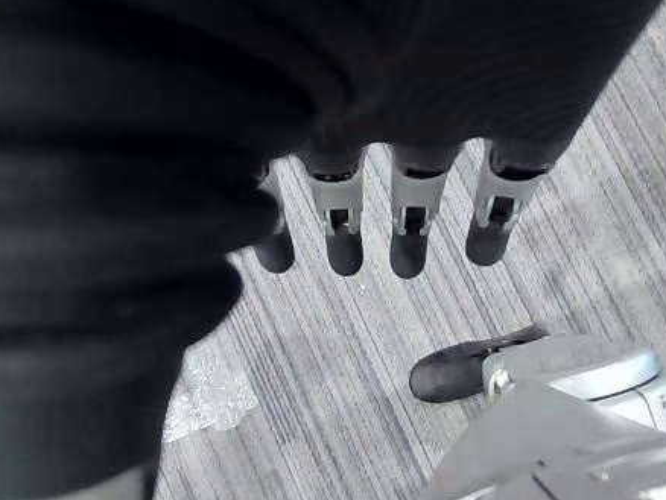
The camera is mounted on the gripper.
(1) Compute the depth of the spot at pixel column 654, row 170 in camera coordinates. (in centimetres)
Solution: 54.7 cm
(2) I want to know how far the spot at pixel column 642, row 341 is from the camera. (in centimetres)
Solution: 53.1 cm
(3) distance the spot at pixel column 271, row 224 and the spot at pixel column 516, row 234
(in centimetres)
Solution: 54.6 cm
